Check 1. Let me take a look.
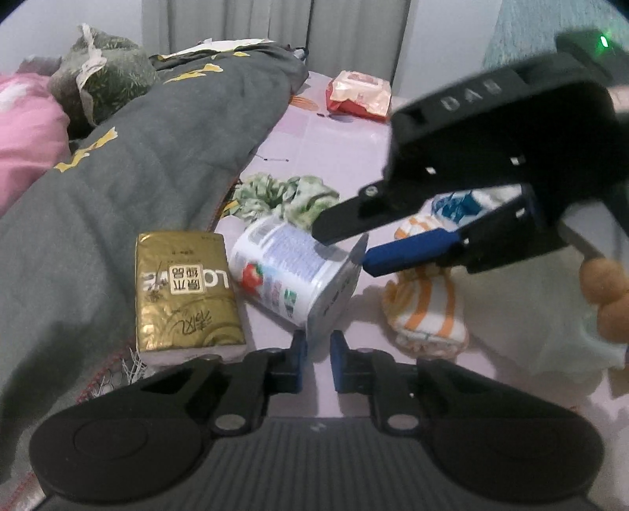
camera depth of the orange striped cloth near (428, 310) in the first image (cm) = 15.7
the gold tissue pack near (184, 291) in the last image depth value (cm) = 13.6
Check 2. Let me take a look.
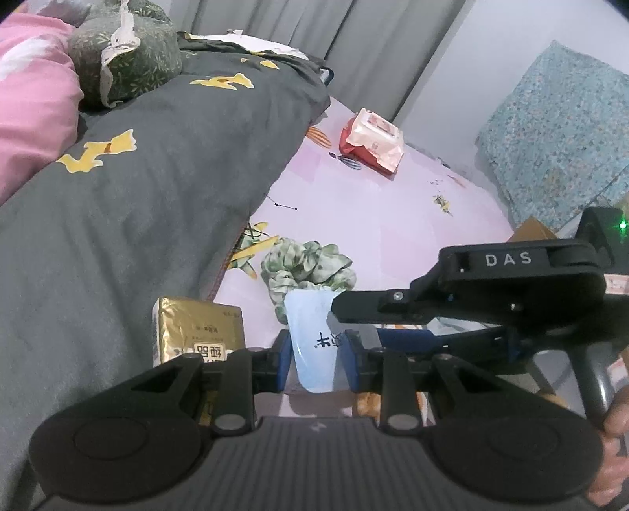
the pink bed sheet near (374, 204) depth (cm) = 40.3
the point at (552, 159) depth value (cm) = 110.1
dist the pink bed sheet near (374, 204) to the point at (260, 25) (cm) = 230.7
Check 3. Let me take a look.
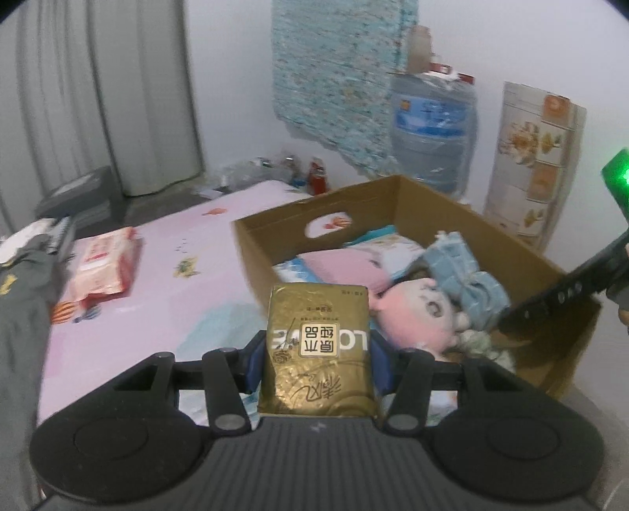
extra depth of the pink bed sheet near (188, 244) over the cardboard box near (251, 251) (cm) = 22.1
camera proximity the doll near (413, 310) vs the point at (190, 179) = doll near (413, 310)
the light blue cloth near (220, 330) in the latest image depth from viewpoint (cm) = 22.8
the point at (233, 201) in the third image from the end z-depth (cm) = 24.0
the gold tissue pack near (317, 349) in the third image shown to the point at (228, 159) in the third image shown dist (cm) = 218.6
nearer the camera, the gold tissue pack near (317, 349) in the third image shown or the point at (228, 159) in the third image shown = gold tissue pack near (317, 349) in the third image shown
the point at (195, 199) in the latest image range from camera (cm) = 183.5
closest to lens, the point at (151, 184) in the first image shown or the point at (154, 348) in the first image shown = point at (154, 348) in the first image shown
